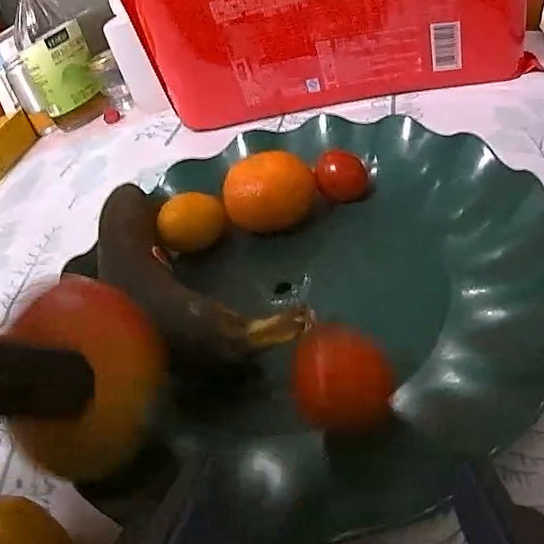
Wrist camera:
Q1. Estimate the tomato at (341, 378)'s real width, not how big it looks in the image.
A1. Just about 3.3 centimetres.

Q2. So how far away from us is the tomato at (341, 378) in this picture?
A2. 14.5 centimetres, roughly.

